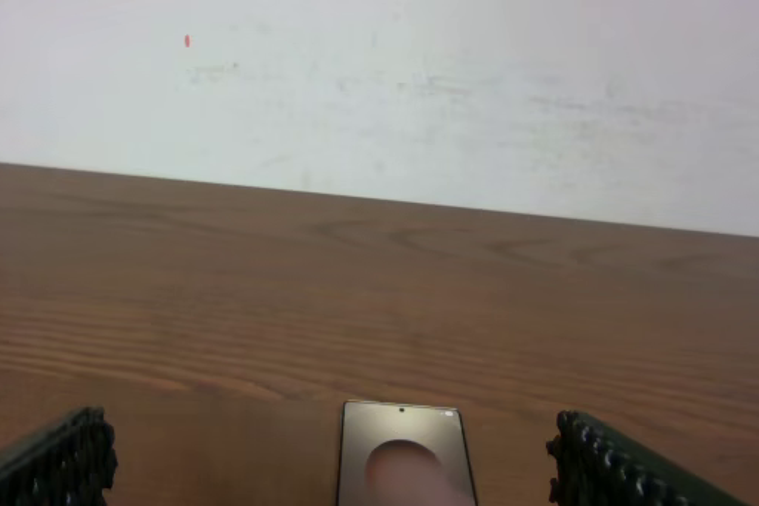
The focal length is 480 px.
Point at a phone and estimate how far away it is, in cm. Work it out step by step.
Location: (404, 478)
Opposite edges: (339, 466), (469, 466)
Apparent span = 469 - 339 = 130 px
Real span: about 7.5 cm
Depth = focal length * real span / apparent span = 480 * 7.5 / 130 = 27.7 cm
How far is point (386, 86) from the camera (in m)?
0.538
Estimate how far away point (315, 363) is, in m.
0.348
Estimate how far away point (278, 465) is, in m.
0.275
